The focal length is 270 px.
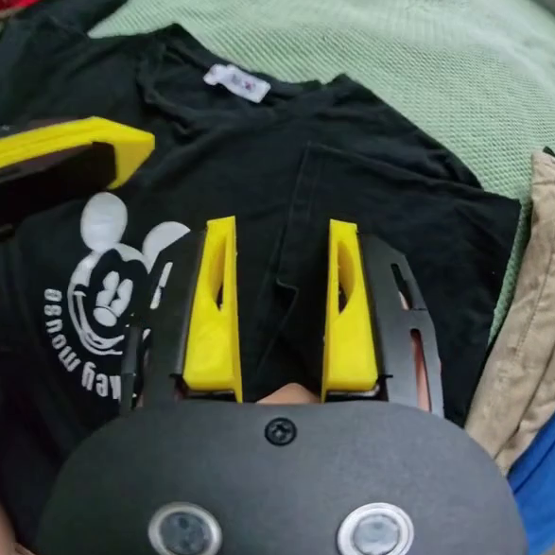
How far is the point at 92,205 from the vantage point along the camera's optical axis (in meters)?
0.18

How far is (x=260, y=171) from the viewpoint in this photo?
0.589ft

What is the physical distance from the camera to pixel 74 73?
17.9 cm

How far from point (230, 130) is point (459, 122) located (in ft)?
0.70

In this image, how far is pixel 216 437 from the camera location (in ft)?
0.17

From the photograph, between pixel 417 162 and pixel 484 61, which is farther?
pixel 484 61

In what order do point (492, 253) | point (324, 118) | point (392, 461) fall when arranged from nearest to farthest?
1. point (392, 461)
2. point (492, 253)
3. point (324, 118)

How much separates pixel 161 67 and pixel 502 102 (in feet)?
1.24

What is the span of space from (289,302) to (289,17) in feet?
0.97

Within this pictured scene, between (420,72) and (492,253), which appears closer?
(492,253)

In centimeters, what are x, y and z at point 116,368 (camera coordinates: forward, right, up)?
(16.6, -11.3, -6.7)

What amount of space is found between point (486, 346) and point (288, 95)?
0.25 m

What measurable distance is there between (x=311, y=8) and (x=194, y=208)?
277 mm

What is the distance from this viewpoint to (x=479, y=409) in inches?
5.27

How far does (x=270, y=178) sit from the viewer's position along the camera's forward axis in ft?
0.59

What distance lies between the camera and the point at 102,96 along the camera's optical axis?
7.18 inches

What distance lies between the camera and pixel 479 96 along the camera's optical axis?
0.19m

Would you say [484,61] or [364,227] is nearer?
[364,227]

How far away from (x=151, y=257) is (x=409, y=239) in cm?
18.0

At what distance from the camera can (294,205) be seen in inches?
6.93

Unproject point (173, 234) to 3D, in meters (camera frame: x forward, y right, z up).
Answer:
(0.178, -0.074, 0.029)

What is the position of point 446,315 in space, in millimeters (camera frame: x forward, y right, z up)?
(160, 115, -30)

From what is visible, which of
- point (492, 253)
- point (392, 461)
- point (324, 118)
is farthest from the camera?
point (324, 118)
